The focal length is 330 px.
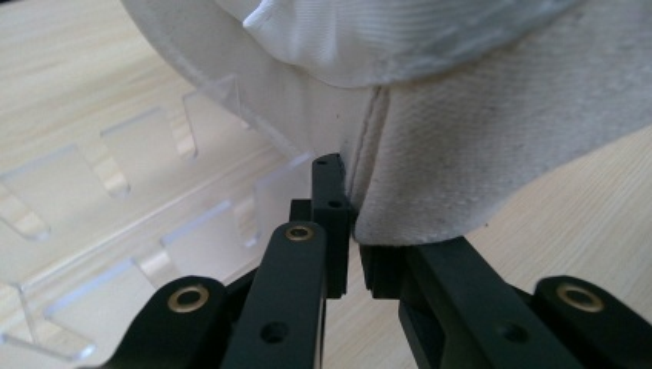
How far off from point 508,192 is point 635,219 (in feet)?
0.714

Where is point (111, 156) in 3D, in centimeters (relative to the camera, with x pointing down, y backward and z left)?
(-1.3, -15.5, 10.0)

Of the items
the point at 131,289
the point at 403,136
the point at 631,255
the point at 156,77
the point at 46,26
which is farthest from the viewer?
the point at 46,26

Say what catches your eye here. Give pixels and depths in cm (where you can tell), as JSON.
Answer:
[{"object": "clear slotted plastic rack", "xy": [131, 202]}, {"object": "cloth bag", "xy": [494, 154], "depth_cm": 6.2}]

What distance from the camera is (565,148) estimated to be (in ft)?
0.207

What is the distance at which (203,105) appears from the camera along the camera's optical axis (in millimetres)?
168

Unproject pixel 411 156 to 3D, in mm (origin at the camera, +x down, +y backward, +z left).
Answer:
(-5, -65, -17)

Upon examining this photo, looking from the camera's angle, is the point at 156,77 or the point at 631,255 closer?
the point at 631,255

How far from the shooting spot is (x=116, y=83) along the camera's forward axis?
0.842 feet

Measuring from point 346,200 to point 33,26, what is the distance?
0.360 meters

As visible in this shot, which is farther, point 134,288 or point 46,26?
point 46,26

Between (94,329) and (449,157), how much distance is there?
0.142 m

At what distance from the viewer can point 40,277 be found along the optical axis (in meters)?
0.172

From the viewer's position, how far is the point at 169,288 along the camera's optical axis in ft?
0.204

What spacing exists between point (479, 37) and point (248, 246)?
136mm

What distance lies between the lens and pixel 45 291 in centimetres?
16.9

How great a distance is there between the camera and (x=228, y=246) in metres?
0.149

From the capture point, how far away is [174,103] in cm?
24.8
